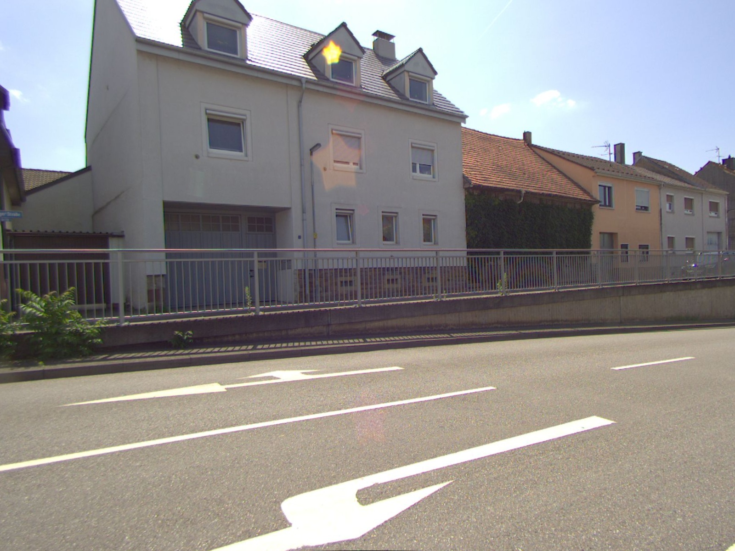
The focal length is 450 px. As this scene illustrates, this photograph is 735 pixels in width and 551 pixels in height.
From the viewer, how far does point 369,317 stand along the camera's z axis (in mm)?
10680

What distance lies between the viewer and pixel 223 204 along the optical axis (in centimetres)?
1496

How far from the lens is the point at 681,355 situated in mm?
9588

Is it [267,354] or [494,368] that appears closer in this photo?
[494,368]

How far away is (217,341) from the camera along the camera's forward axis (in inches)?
351

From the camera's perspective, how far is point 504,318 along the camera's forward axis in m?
13.3

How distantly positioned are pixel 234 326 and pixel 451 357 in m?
4.30

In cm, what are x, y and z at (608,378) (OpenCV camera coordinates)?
(382, 157, 714)

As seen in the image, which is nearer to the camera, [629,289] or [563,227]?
[629,289]

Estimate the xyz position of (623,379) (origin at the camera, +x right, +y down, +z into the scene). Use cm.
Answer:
(400, 157, 705)

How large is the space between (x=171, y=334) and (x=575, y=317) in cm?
1264

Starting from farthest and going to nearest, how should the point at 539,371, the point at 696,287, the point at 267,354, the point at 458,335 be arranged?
the point at 696,287 → the point at 458,335 → the point at 267,354 → the point at 539,371

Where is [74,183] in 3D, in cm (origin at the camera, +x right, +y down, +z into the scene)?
(-1267, -380, 1968)

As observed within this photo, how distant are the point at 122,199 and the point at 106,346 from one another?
8.78 meters

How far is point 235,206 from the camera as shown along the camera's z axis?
15.6 meters

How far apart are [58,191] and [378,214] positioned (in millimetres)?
13674

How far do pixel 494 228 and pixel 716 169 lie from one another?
1671 inches

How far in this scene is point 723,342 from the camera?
11875mm

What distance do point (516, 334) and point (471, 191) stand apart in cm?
1113

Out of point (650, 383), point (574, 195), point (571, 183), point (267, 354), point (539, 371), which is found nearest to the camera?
point (650, 383)

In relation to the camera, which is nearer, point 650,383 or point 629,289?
point 650,383

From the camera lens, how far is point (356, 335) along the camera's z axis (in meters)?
10.6

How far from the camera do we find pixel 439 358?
340 inches
